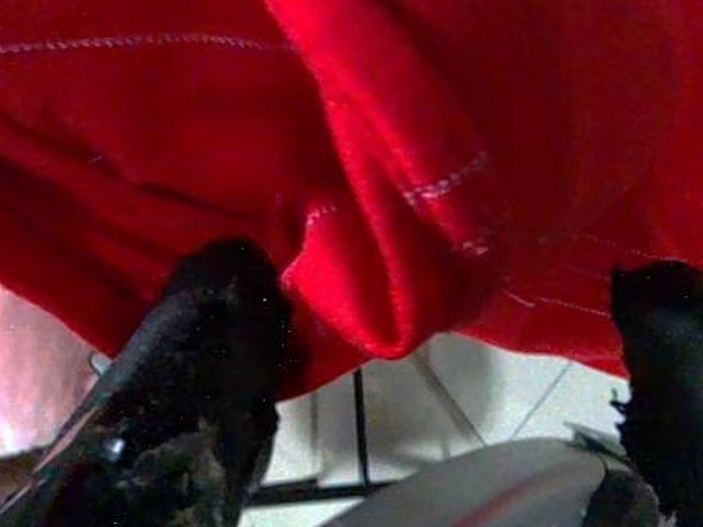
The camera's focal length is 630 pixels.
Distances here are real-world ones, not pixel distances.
dist the point at (204, 328) to the point at (231, 172): 1.1 in
the point at (694, 409) depth value: 2.8 in
nearer to lens (the point at (22, 427) / the point at (231, 172)): the point at (231, 172)
depth difference (the point at (413, 390) farther than the point at (31, 161)): 32.9 in
Euclidean the point at (22, 427)–the point at (413, 390): 19.5 in
camera-to-point at (204, 328) distance: 3.0 in
the point at (385, 127) range from camera: 2.6 in
